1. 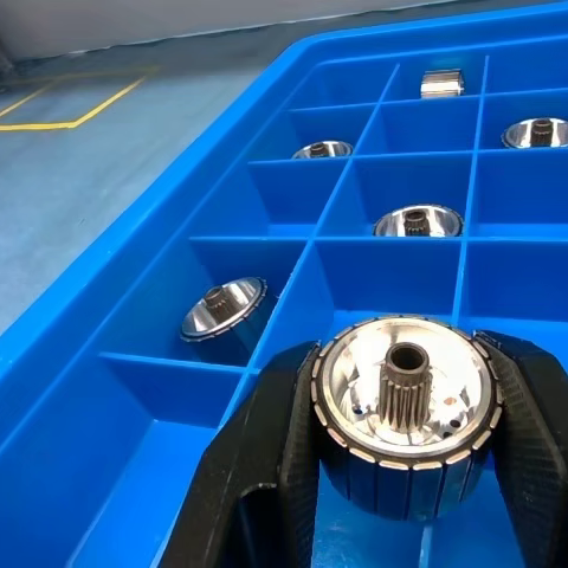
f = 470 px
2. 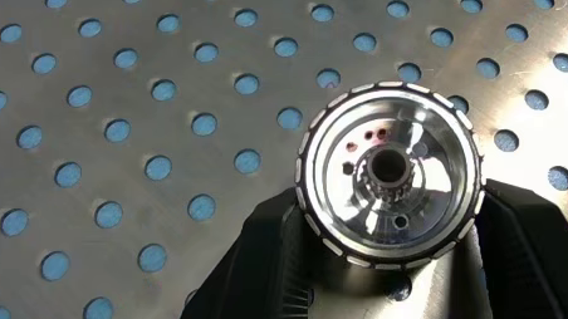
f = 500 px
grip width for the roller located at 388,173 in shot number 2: 1.4 inches
